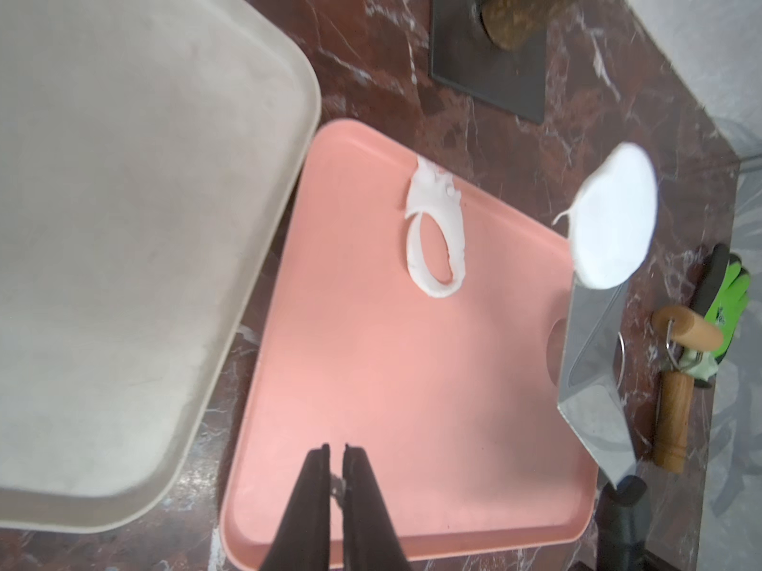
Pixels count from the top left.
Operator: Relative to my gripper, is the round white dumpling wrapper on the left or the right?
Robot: Right
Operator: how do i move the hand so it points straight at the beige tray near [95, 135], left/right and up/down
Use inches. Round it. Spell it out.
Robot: Five inches left / three inches up
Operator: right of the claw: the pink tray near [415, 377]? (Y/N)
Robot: Y
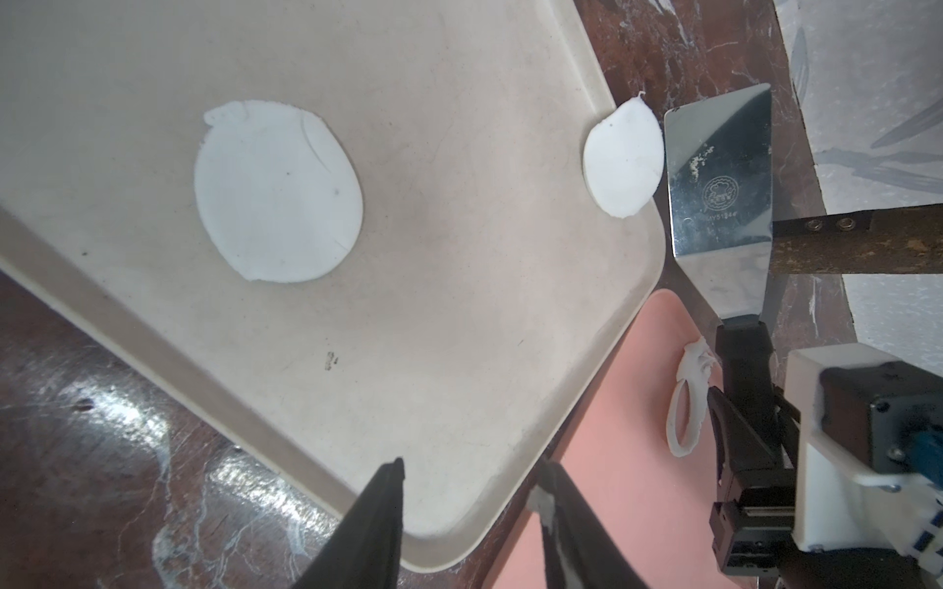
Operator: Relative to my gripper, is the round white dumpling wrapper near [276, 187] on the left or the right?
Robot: Left
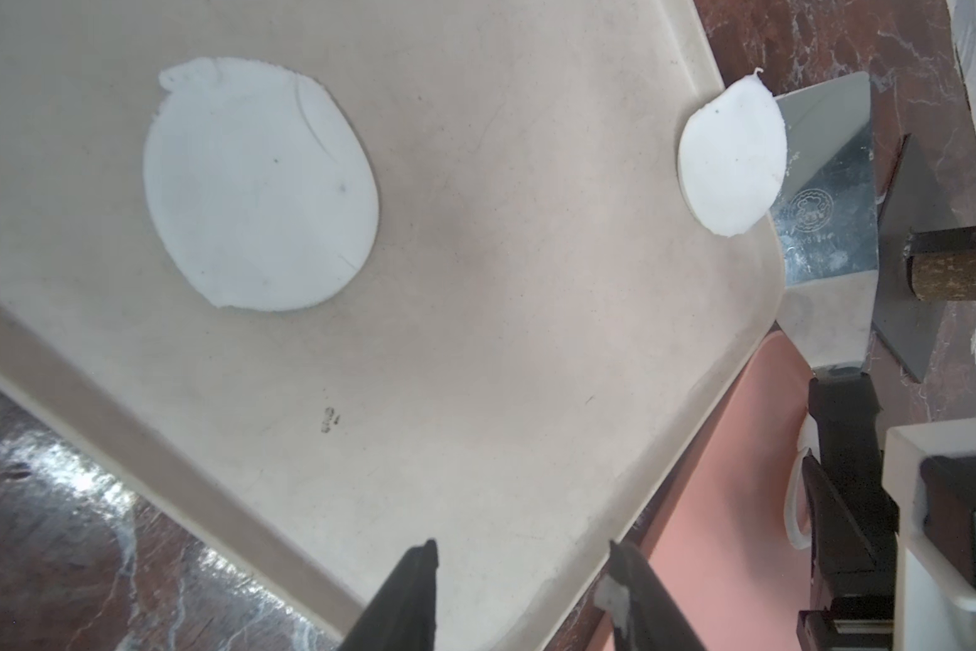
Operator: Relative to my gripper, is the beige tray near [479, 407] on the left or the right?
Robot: Left
